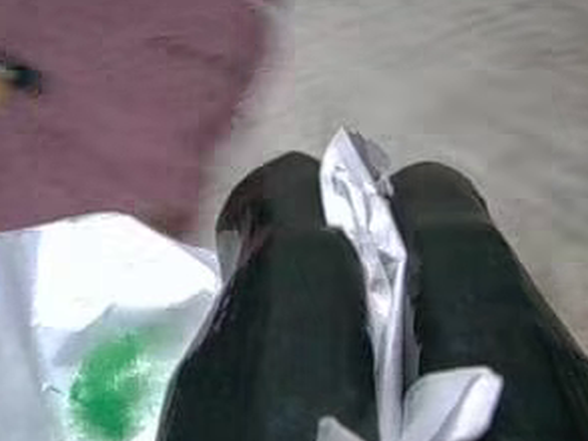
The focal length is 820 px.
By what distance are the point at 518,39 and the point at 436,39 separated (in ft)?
0.305

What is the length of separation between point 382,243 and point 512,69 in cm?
80.9

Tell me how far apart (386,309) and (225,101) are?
69.8 centimetres

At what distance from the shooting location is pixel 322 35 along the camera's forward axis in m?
0.880

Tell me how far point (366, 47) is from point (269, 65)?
0.362ft

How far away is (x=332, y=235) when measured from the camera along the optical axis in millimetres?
73

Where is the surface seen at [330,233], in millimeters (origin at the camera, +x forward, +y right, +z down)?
(74, 3, 1)

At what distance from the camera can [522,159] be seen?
72.2 cm

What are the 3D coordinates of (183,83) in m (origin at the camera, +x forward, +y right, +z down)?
(0.754, -0.103, -0.129)

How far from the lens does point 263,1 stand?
2.963ft

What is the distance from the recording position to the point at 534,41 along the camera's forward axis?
0.884 m

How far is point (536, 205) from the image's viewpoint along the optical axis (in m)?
0.673

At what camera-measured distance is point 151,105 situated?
722 mm

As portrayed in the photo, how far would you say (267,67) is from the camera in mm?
829

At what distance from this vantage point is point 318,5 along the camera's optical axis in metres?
0.932

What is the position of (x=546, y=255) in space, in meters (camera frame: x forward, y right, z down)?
(0.627, 0.194, 0.026)
